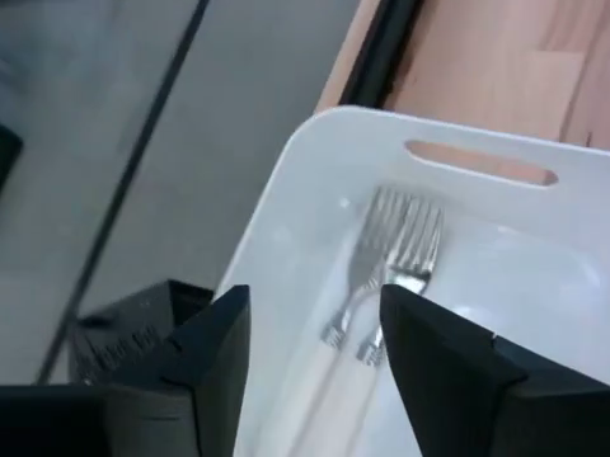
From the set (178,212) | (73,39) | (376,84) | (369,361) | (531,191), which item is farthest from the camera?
(73,39)

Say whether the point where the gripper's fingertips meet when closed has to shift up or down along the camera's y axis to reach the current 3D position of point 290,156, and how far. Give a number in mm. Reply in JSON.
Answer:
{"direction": "up", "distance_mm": 50}

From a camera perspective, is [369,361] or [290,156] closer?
[290,156]

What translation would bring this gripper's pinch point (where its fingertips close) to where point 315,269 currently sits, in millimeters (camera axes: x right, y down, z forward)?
(2, 2, 112)

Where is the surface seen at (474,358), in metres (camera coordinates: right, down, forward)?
(0.027, 0.021, 0.068)

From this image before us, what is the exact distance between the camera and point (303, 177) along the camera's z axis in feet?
0.600

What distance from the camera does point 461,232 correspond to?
20.8 centimetres

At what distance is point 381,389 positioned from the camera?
0.203 metres

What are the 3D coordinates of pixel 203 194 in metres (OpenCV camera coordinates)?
(-0.350, -0.116, 1.404)

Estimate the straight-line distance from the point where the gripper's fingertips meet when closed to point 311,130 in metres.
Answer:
0.086

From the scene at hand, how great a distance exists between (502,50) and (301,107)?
3.758ft

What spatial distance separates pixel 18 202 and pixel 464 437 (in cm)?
232.2

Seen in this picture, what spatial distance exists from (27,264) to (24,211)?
0.956 feet

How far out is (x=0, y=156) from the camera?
197.2 centimetres

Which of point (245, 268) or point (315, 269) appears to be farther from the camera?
point (315, 269)

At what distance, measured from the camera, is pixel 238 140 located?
1409mm

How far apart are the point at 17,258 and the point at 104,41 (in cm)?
112.5

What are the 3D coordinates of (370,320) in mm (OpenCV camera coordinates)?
(33, 47, 214)

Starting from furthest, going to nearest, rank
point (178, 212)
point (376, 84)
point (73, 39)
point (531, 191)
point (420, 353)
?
point (73, 39)
point (178, 212)
point (376, 84)
point (531, 191)
point (420, 353)

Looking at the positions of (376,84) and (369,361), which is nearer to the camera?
(369,361)

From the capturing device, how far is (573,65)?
0.712ft

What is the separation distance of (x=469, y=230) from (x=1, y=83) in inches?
117.29

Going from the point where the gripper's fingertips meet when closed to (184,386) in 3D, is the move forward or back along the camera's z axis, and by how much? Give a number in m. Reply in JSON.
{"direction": "back", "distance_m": 0.053}

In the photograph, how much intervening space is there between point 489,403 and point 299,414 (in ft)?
0.550

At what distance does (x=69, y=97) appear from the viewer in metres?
1.965

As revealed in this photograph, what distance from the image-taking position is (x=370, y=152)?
0.598 feet

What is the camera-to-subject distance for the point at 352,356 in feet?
0.693
